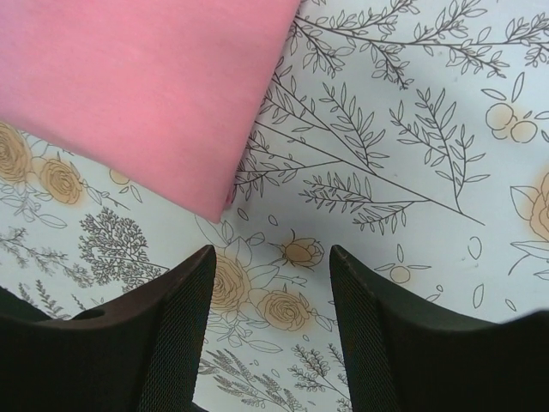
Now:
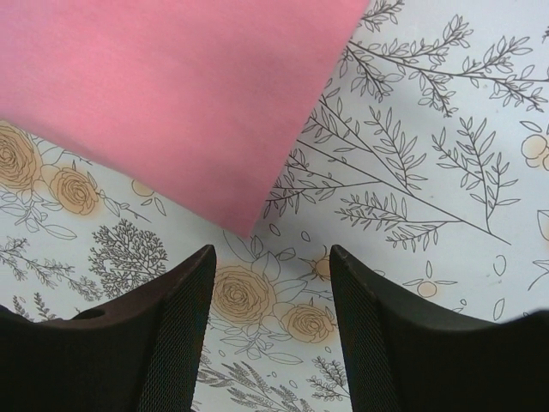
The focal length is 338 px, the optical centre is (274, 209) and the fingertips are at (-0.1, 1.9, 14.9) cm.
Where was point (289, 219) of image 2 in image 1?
[255, 203]
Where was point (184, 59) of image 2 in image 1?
[144, 47]
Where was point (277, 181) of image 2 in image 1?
[240, 164]
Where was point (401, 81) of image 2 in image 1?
[353, 55]
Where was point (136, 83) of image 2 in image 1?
[100, 74]
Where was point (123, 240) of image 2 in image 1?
[106, 228]
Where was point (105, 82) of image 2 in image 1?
[75, 76]
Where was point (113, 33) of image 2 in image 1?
[77, 27]
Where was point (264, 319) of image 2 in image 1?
[241, 306]
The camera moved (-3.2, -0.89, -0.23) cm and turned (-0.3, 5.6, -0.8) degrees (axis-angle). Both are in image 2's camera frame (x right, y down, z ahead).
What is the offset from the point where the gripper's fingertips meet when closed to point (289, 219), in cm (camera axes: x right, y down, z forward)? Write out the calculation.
Same point in image 1: (255, 203)
Lens distortion: small
Without the rotation = (255, 203) rotated by (0.3, -5.6, 0.8) degrees = (222, 201)
Shift in x = 222 - 289 = -67 px
Pixels from centre = 222 - 274 = -52 px
Depth = (focal length * move right - pixels from centre * move ahead) / shift = (338 * (-3.2) - (-52) * (-0.23)) / (-67) = (-1081.6 - 11.96) / (-67) = -1093.56 / (-67) = 16.3 cm
Right of the camera = (x - centre x) * depth / focal length = (289 - 274) * 16.3 / 338 = 0.7 cm
Down from the camera = (y - centre y) * depth / focal length = (219 - 209) * 16.3 / 338 = 0.5 cm
From the fingertips = (right, down, depth) - fingertips = (0.7, 0.5, 16.3) - (-0.1, 1.9, 14.9) = (0.8, -1.4, 1.4) cm
If I closed now, would that point be between the fingertips? no
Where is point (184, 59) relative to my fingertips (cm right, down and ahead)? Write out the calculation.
Same point in image 1: (144, 47)
Lens distortion: small
Without the rotation = (144, 47) rotated by (0.3, -5.6, 0.8) degrees = (107, 36)
Shift in x = 107 - 184 = -77 px
Pixels from centre = 107 - 274 = -167 px
Depth = (focal length * move right - pixels from centre * move ahead) / shift = (338 * (-3.2) - (-167) * (-0.23)) / (-77) = (-1081.6 - 38.41) / (-77) = -1120.01 / (-77) = 14.5 cm
Right of the camera = (x - centre x) * depth / focal length = (184 - 274) * 14.5 / 338 = -3.9 cm
Down from the camera = (y - centre y) * depth / focal length = (59 - 209) * 14.5 / 338 = -6.4 cm
From the fingertips = (right, down, depth) - fingertips = (-3.9, -6.4, 14.5) - (-0.1, 1.9, 14.9) = (-3.8, -8.3, -0.4) cm
If I closed now, would that point be between the fingertips? no
